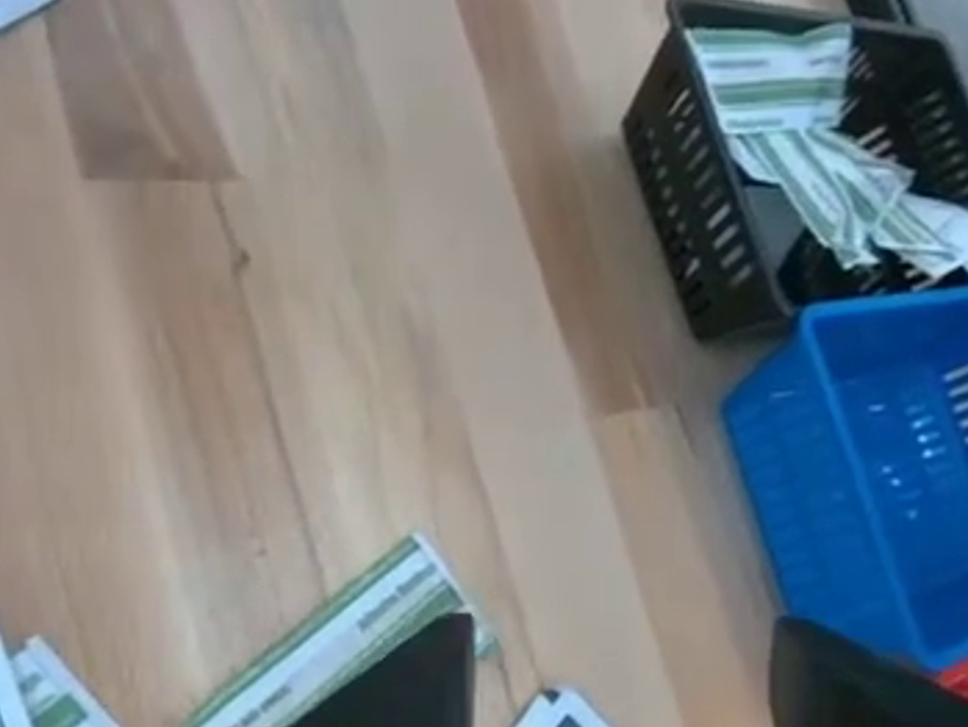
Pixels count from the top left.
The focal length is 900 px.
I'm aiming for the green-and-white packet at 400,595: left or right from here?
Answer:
Left
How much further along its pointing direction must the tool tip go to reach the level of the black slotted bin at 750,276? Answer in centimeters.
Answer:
18.9 cm
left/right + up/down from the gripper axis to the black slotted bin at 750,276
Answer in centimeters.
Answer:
5.5 cm right, 2.2 cm up
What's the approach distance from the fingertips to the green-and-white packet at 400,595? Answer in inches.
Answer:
4.8 in
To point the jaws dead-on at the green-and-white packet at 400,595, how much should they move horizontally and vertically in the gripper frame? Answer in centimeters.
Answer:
4.8 cm left, 5.4 cm down
